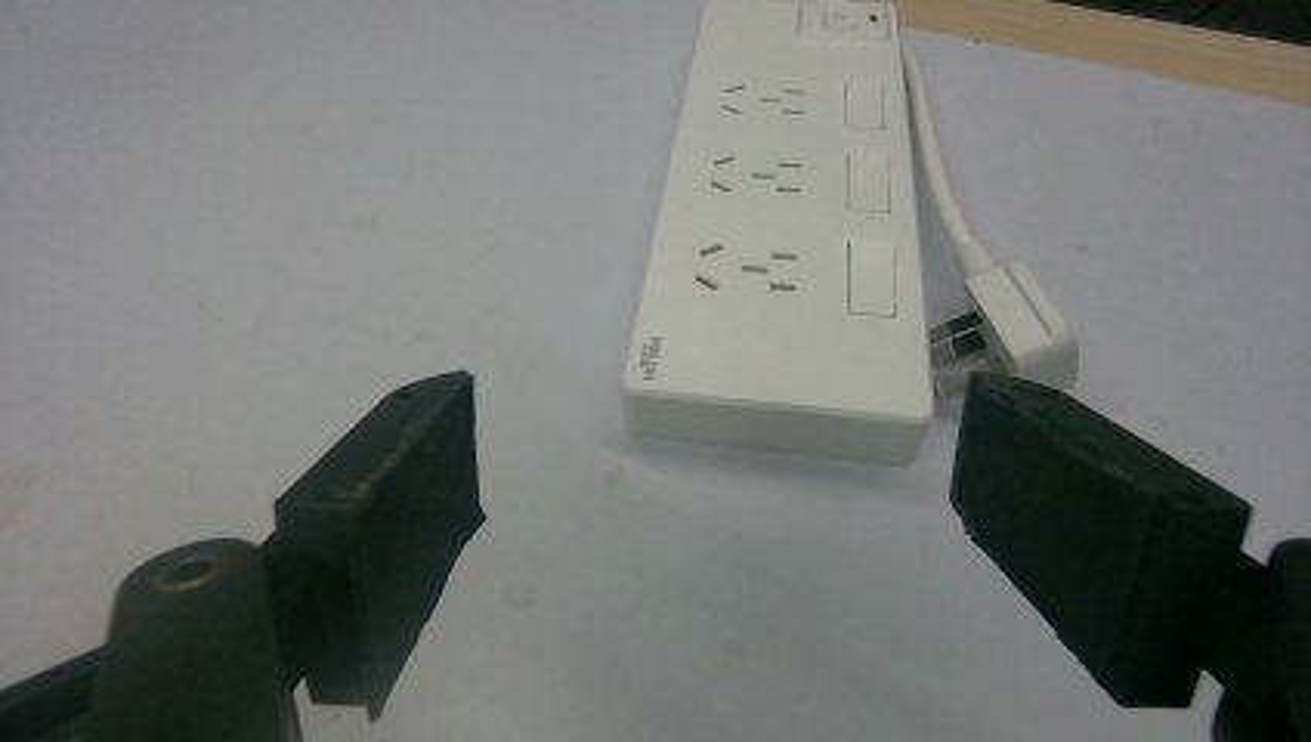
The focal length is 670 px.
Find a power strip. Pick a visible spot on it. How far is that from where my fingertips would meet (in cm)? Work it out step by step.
Where the fingertips would meet: at (707, 409), depth ≈ 11.2 cm
Power strip: at (780, 347), depth ≈ 19.3 cm
Ahead = object depth − fingertip depth = 19.3 − 11.2 = 8.1 cm
Right of the fingertips ≈ 2.7 cm
Down from the fingertips ≈ -1.3 cm
Total distance = √(ahead² + right² + down²) = √(8.1² + 2.7² + (-1.3)²) = 8.6 cm
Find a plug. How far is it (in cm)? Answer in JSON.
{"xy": [1012, 338], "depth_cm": 18.3}
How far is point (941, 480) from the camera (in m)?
0.19
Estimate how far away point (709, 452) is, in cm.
20.3
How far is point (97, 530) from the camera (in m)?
0.20
